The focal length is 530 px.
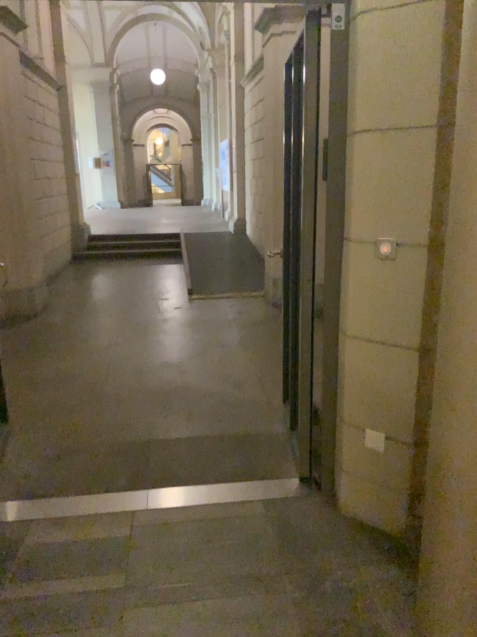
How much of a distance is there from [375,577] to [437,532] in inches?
21.4

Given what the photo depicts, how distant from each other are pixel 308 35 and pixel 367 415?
159cm

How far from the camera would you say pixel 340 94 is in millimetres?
2057

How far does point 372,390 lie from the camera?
7.16 ft

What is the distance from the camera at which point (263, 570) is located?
2.06 meters

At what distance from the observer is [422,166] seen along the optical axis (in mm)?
1875

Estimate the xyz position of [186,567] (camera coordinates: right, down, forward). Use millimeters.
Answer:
(-201, 1005, 2084)

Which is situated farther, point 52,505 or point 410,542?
point 52,505

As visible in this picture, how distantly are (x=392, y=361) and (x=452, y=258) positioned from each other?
555 mm

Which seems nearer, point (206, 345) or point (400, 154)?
point (400, 154)

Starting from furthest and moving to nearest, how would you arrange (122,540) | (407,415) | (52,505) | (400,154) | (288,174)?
(288,174), (52,505), (122,540), (407,415), (400,154)

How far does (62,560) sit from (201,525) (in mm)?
584

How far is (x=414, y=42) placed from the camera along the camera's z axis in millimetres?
1798

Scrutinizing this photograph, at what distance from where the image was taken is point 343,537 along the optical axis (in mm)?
2236

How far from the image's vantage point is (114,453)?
294cm

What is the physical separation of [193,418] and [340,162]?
1.95 m

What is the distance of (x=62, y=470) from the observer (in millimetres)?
2779

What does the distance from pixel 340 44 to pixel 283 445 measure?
2.04 metres

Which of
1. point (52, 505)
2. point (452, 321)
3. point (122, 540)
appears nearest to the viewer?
point (452, 321)

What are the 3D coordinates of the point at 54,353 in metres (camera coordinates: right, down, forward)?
(-1.59, 0.36, 4.60)

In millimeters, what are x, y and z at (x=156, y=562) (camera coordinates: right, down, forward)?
(-323, 1000, 2113)

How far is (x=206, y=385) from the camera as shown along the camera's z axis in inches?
154

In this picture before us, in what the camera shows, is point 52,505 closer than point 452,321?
No
